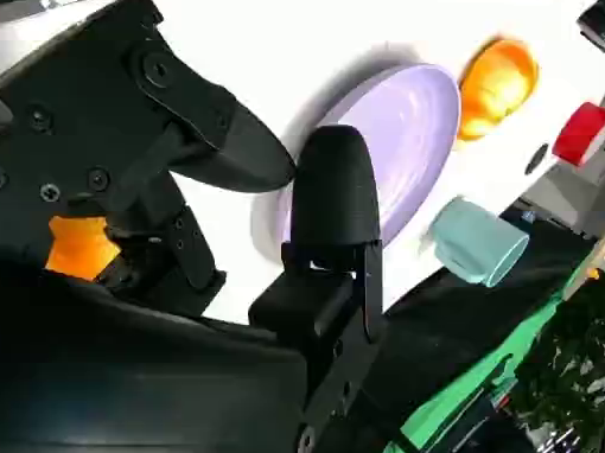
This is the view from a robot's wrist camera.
- Pick the farther one: pixel 395,138 or pixel 8,39.
- pixel 395,138
- Pick the farther one: pixel 472,407 or pixel 457,119.
- pixel 472,407
- Pick the farther one: pixel 440,251 or pixel 402,91.
- pixel 440,251
- How far is pixel 496,146 from where the picture was taken?
- 56.4 centimeters
